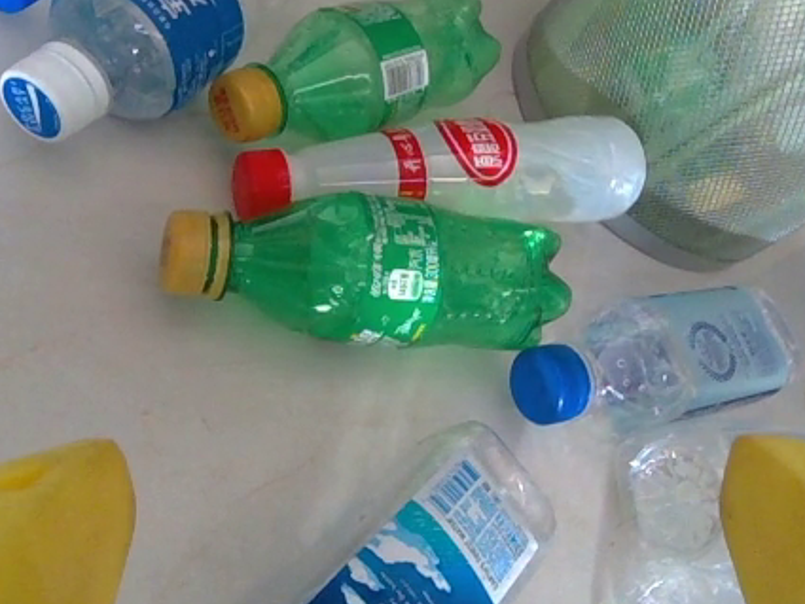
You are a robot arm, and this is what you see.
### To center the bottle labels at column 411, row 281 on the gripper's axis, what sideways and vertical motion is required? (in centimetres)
The gripper should go 0.4 centimetres left and 7.2 centimetres down.

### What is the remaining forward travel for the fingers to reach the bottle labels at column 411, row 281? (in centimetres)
The bottle labels at column 411, row 281 is 16.2 centimetres ahead.

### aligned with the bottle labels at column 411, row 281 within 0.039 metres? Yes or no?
No

